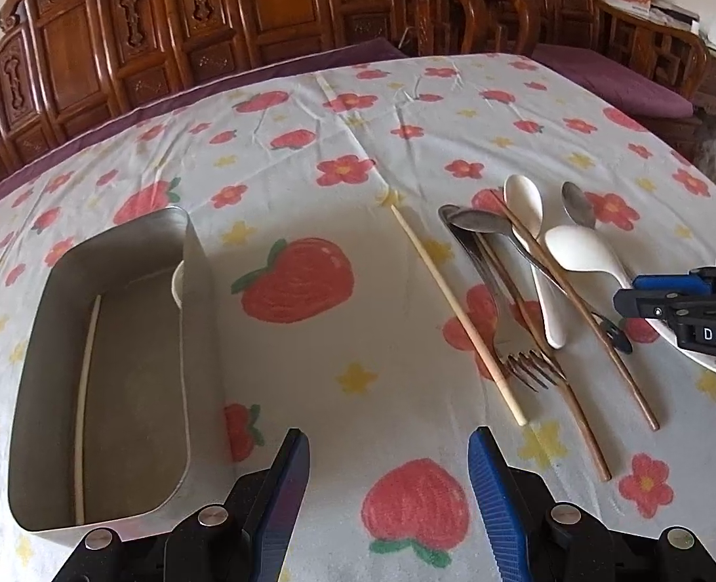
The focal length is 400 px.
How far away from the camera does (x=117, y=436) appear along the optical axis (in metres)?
0.201

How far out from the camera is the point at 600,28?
108.9cm

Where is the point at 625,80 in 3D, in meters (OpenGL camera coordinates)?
(0.726, 0.624, -0.838)

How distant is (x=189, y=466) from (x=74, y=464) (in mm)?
128

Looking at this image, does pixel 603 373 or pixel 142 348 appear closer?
pixel 603 373

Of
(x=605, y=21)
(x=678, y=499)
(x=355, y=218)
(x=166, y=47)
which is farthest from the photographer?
(x=605, y=21)

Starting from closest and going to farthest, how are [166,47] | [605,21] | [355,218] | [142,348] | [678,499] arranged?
[678,499]
[142,348]
[355,218]
[166,47]
[605,21]

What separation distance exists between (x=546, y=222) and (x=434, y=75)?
37.8cm

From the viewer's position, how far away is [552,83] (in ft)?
1.741

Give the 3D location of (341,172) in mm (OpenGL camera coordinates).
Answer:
(-16, 110, -361)

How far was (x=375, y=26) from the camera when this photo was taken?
3.561ft

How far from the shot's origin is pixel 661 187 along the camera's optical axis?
32.6 centimetres

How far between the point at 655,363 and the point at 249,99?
59.3cm

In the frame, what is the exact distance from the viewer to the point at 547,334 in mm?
214

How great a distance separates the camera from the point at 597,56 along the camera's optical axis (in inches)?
41.25

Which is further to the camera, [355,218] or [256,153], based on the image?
[256,153]

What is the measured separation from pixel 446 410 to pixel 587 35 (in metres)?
1.636

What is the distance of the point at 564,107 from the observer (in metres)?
0.460

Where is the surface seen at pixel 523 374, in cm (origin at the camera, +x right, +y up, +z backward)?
(9.1, -4.5, -20.6)

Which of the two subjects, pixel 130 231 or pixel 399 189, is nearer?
pixel 130 231

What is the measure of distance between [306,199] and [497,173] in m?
0.172

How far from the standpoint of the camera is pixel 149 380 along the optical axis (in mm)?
227

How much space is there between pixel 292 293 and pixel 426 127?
0.863ft
